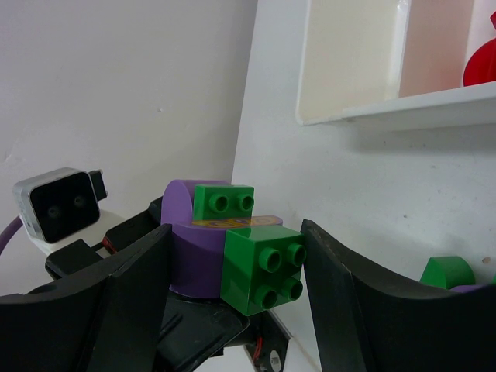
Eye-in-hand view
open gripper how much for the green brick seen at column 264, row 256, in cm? 3.4 cm
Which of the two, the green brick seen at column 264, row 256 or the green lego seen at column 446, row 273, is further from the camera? the green lego
